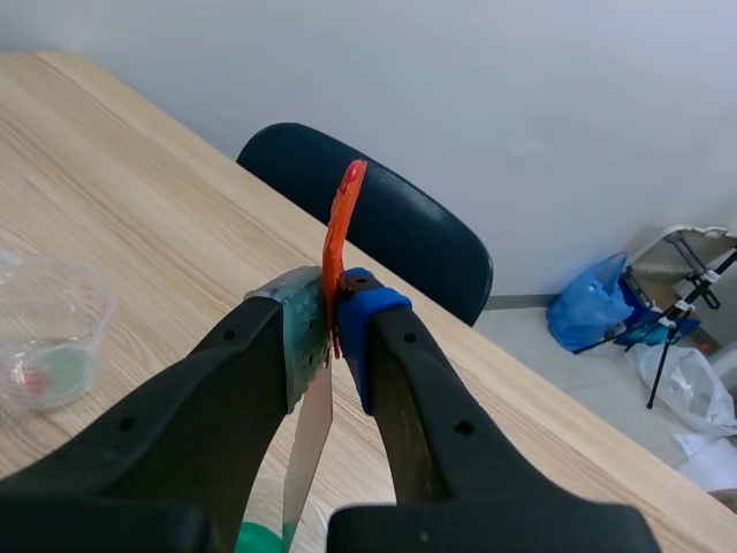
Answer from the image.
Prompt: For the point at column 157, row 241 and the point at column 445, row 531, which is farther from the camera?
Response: the point at column 157, row 241

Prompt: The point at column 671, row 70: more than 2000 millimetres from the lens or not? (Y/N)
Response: N

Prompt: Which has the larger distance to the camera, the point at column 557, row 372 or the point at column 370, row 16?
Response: the point at column 557, row 372

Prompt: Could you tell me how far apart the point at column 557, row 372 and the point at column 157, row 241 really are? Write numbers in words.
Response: one thousand six hundred forty-three millimetres

